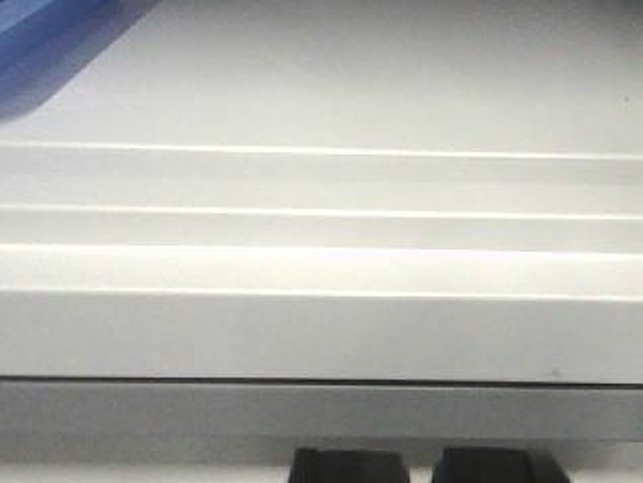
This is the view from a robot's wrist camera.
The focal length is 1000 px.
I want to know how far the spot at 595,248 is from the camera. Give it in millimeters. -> 248 mm
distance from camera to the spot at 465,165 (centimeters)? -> 29.7 cm
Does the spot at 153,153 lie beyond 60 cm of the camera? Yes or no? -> no
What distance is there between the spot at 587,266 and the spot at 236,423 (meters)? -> 0.094 m
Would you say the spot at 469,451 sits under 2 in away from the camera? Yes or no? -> no
